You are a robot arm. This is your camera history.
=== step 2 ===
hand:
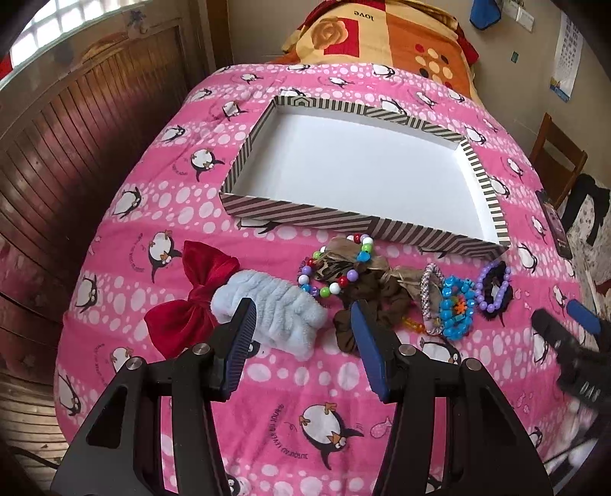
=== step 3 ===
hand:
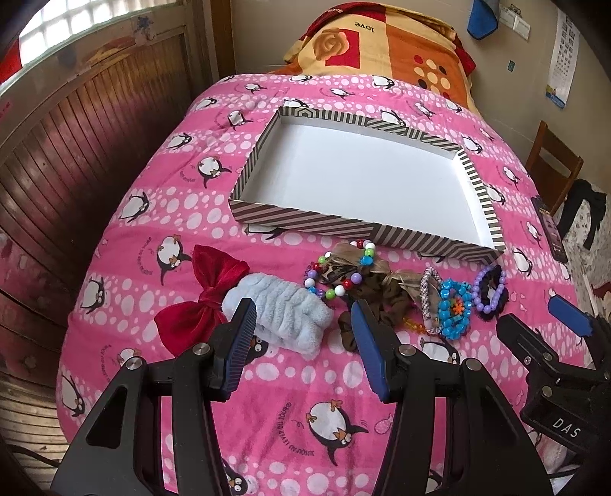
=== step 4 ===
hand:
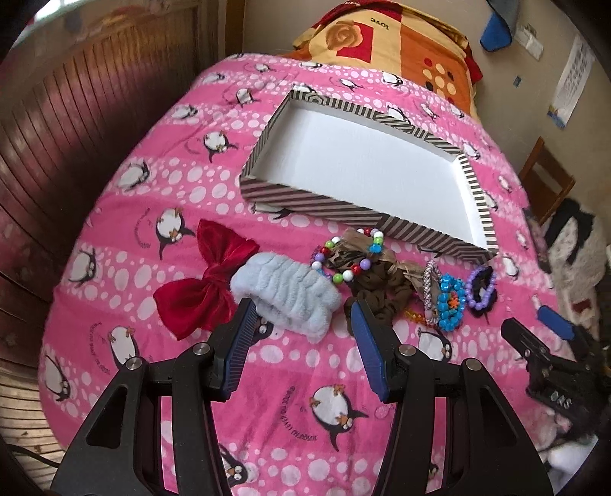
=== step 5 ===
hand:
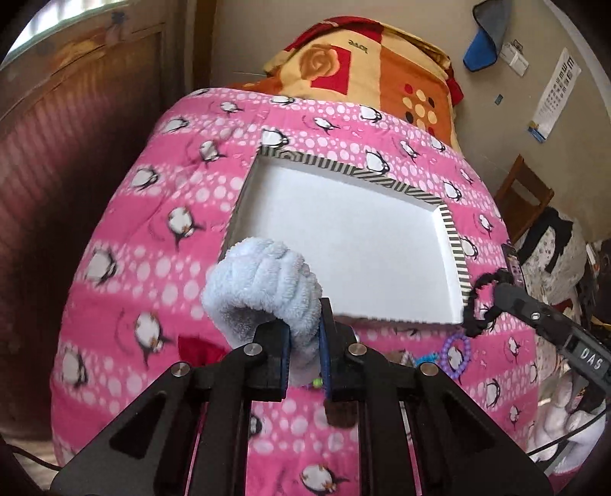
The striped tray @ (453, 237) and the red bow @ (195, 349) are 391 mm apart.
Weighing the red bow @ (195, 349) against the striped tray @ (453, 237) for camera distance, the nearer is the red bow.
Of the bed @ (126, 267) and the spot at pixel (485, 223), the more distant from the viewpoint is the spot at pixel (485, 223).
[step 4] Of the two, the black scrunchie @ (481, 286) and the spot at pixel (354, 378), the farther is the black scrunchie @ (481, 286).
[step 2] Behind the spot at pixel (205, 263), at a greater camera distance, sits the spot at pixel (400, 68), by 210 mm.
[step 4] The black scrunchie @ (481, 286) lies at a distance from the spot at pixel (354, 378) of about 219 mm.
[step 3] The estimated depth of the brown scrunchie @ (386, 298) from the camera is 200 mm.
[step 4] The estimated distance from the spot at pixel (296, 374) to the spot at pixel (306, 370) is 9 mm.
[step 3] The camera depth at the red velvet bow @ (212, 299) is 191 mm.
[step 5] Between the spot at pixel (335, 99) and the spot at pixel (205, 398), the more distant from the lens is the spot at pixel (335, 99).
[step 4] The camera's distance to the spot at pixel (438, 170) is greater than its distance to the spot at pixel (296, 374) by 165 mm.
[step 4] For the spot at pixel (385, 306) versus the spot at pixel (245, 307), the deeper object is the spot at pixel (385, 306).
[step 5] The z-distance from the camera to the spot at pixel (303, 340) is 94 mm.
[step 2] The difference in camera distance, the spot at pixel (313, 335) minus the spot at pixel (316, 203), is -87 mm.
